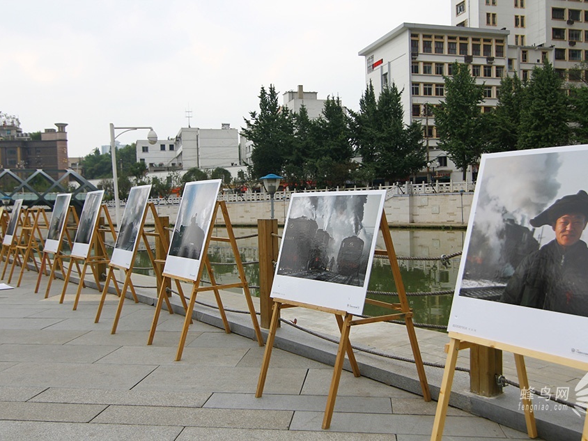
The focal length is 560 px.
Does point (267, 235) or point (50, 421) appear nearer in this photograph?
point (50, 421)

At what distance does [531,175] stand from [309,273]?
163 cm

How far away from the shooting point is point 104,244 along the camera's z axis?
327 inches

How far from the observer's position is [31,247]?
10318mm

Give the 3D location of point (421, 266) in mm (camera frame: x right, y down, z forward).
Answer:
(3644, 1318, 16058)

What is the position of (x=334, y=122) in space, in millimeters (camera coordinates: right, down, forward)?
(3129, -7620, 43777)

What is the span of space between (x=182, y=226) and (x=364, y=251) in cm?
254

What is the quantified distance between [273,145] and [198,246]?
43295 mm

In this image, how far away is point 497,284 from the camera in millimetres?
2678

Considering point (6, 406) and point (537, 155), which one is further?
point (6, 406)

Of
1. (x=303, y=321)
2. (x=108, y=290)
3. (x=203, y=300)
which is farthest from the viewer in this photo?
(x=108, y=290)

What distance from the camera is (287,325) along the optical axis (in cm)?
567

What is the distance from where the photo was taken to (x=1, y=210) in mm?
13126

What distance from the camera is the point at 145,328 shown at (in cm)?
623

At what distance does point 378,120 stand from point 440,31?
11.4 m

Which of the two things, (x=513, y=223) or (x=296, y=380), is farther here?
(x=296, y=380)

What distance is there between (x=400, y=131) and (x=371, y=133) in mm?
2158

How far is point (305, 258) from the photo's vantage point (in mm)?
3869

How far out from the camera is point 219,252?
75.2 feet

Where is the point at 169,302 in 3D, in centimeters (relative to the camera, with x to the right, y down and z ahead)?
(-156, 103, 705)

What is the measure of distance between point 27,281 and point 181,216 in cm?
701

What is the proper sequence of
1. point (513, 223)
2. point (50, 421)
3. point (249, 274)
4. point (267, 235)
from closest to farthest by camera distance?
1. point (513, 223)
2. point (50, 421)
3. point (267, 235)
4. point (249, 274)

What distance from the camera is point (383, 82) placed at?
4996 cm
